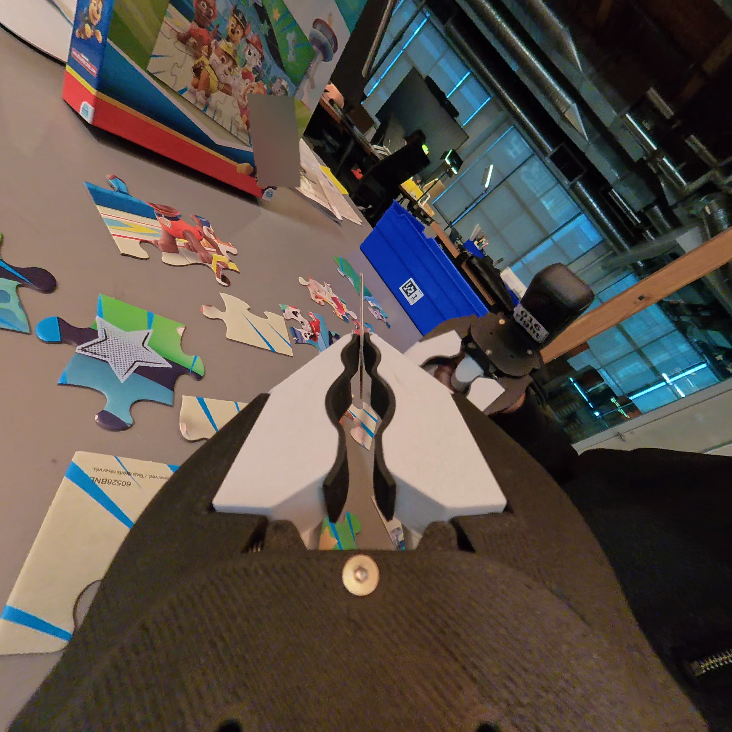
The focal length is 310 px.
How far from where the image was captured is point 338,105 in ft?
7.700

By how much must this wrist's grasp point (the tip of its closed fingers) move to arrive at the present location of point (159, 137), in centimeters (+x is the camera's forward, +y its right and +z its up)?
(9.6, -16.7, 17.0)

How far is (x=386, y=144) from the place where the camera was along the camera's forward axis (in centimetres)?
325.7

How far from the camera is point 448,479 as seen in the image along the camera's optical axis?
0.230 feet

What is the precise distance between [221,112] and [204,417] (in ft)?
0.893

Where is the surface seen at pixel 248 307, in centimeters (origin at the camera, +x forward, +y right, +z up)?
(24.5, -9.4, 4.6)

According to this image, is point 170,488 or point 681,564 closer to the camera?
point 170,488

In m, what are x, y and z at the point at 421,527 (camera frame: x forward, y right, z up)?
(0.071, 0.013, -0.037)

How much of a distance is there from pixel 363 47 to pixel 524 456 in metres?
0.551

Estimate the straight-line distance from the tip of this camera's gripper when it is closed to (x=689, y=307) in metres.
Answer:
6.032

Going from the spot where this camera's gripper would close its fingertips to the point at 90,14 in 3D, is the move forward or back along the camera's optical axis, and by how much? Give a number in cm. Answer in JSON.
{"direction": "forward", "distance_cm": 4.2}

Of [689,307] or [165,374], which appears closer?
[165,374]

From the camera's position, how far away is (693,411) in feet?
9.565

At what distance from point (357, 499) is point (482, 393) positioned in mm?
146

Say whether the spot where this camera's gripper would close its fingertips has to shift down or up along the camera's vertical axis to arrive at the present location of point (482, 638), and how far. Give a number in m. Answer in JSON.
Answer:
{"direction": "down", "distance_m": 0.053}

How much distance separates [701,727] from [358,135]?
3040mm

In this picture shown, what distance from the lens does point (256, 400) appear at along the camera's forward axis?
0.093 metres

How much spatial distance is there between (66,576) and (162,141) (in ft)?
0.995

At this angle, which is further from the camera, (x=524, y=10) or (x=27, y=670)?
(x=524, y=10)

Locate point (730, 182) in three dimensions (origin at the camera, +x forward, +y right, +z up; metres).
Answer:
(2.732, 3.240, 1.630)

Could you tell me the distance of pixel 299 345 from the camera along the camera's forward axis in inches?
10.54

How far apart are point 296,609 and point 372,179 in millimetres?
2677

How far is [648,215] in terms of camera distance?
13.564 ft

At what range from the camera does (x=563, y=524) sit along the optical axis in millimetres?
62

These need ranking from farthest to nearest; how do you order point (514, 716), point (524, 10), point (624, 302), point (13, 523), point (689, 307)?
point (689, 307), point (524, 10), point (624, 302), point (13, 523), point (514, 716)

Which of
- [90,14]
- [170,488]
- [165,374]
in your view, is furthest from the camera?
[90,14]

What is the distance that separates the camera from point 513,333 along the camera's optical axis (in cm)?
30.9
